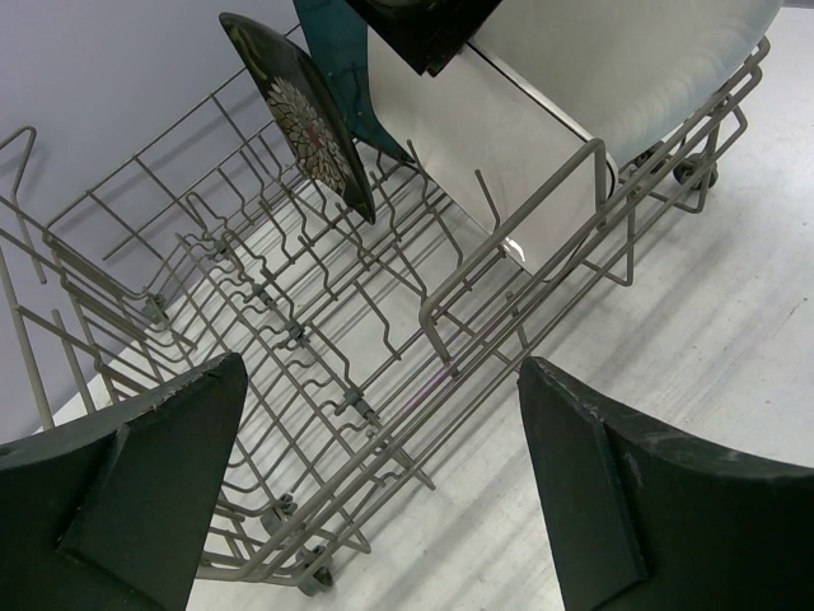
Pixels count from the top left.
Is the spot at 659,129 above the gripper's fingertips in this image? Yes
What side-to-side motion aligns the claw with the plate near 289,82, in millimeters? Left 94 mm
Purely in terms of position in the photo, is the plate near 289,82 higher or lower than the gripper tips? Higher
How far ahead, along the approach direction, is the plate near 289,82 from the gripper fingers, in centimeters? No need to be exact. About 36 cm
